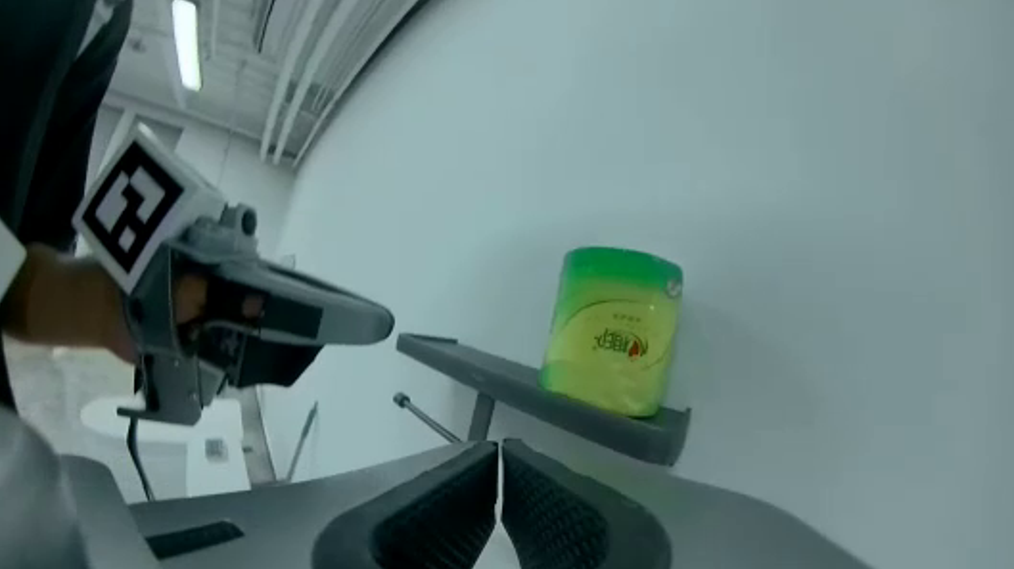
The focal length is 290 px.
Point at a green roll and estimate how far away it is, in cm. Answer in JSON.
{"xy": [618, 297], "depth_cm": 16.7}
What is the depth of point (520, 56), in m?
0.417
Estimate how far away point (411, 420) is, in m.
0.427
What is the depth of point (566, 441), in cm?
25.3
